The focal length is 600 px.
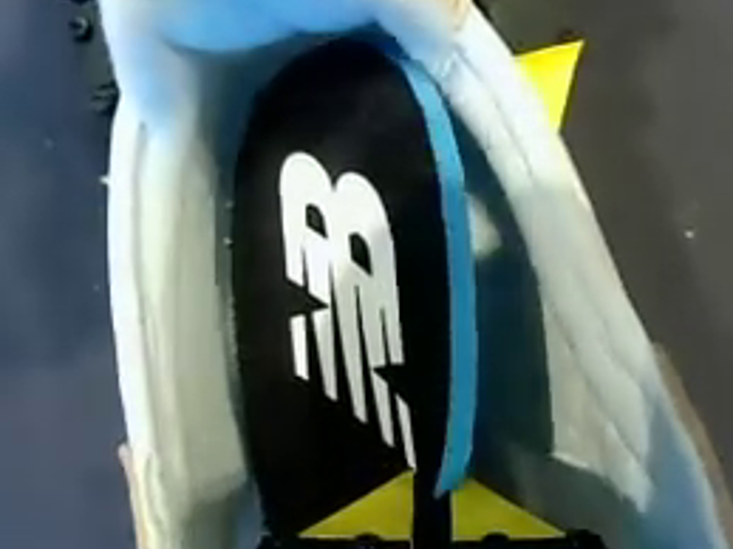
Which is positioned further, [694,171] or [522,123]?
[694,171]

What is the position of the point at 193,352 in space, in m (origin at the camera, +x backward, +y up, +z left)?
(-0.104, -0.014, 0.031)

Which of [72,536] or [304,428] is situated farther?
[72,536]

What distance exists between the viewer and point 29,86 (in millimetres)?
208

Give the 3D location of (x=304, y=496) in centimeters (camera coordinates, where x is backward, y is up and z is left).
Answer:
(-11.2, -4.4, 1.3)

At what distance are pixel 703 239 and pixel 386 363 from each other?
11.6 cm

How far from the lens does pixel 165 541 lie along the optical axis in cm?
9.4

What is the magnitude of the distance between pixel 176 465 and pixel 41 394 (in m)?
0.132

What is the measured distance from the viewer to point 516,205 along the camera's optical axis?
89 mm

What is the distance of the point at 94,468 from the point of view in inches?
7.43

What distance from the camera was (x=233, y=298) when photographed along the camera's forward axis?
0.113 m

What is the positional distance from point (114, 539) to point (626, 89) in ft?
0.757

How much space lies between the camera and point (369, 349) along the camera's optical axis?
0.342ft

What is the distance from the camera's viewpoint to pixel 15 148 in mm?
206

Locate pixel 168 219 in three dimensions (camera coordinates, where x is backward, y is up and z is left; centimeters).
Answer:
(-9.9, 0.9, 3.4)

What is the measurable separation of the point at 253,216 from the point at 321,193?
0.015 m

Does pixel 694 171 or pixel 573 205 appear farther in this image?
pixel 694 171

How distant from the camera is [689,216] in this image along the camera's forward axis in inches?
6.32

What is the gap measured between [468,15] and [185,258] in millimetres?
62

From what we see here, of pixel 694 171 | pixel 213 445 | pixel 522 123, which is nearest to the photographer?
pixel 522 123

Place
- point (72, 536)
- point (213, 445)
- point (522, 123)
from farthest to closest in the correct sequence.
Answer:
point (72, 536) > point (213, 445) > point (522, 123)

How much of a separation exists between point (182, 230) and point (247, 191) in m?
0.015

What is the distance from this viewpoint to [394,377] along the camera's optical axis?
0.103 metres
